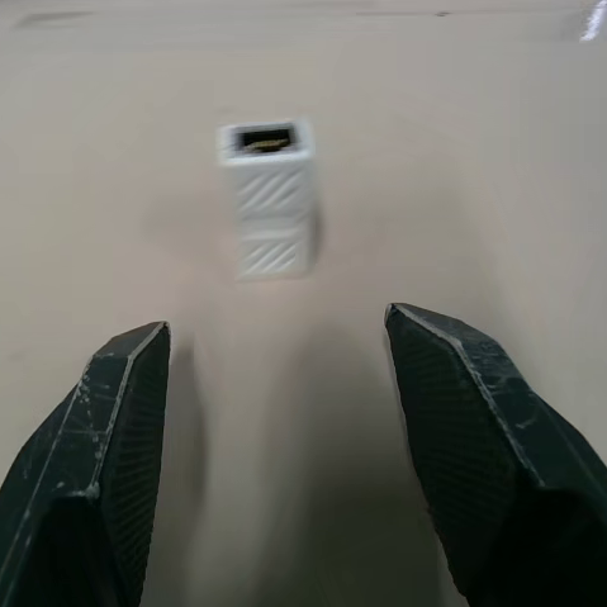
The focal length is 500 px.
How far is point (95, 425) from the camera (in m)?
0.07
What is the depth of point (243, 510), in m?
0.09
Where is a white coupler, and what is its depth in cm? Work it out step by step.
Location: (268, 195)
Edges: (264, 123), (277, 276)
Size in pixels = √((277 - 264)² + (276 - 123)²) = 154 px
Actual size ≈ 3.5 cm
Depth = focal length × actual size / size in pixels = 500 × 3.5 / 154 = 11.4 cm
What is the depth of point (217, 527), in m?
0.09
